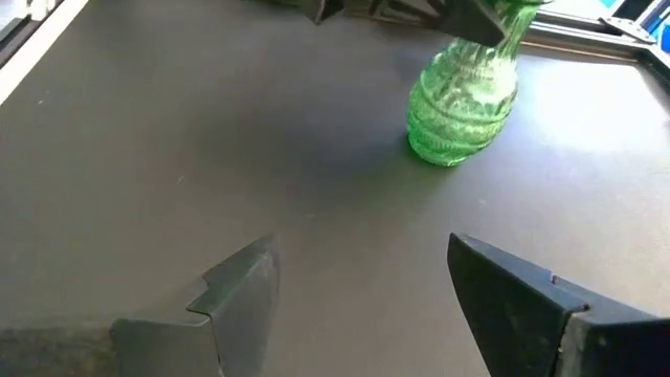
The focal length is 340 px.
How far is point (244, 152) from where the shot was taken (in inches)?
9.80

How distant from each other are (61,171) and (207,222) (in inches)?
3.89

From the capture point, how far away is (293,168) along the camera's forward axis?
24.9 cm

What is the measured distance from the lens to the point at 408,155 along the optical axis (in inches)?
11.03

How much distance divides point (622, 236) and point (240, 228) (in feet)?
0.968

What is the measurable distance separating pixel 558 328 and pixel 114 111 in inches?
11.47

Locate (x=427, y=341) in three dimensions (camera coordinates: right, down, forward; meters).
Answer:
(0.048, 0.086, 0.190)

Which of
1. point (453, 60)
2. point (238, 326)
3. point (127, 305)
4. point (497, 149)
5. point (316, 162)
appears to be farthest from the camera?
point (497, 149)

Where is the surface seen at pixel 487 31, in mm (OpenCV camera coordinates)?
(83, -89, 193)

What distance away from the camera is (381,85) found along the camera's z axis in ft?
1.099

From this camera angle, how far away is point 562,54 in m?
0.465

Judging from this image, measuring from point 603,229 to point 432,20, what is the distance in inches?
8.53

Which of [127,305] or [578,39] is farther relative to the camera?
[578,39]

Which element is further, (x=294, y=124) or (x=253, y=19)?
(x=253, y=19)

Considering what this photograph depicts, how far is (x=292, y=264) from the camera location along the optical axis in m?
0.203

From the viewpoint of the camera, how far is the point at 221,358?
0.064 meters

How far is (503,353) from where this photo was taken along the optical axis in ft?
0.256

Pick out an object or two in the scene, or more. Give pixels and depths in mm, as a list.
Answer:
- green vase (460, 100): 227 mm
